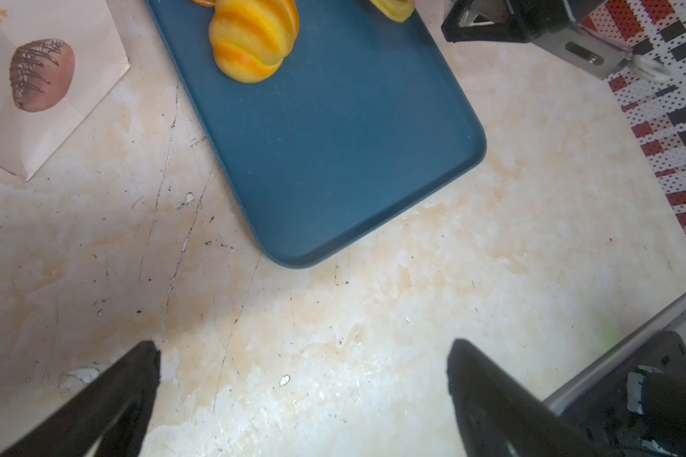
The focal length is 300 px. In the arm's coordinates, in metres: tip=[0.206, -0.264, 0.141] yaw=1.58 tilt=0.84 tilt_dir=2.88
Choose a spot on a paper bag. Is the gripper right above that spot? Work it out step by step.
Paper bag: at (1, 55)
Where the gripper would land: (246, 327)
Error right in the image ≈ -0.137 m
Error up in the image ≈ 0.124 m
Image right, in the arm's axes = (cos(yaw), sin(yaw)) = (cos(1.58), sin(1.58)) = (-0.009, 1.000)
Image up, in the arm's axes = (-sin(yaw), cos(yaw)) = (-1.000, -0.009)
Move = error right × image right + error up × image up = -0.137 × (-0.009, 1.000) + 0.124 × (-1.000, -0.009) = (-0.123, -0.138) m
New position = tip + move = (0.206, -0.264) + (-0.123, -0.138) = (0.083, -0.402) m
Length of the move = √((-0.123)² + (-0.138)²) = 0.185 m
Lined up (within 0.02 m)? 0.185 ≥ 0.02, so no
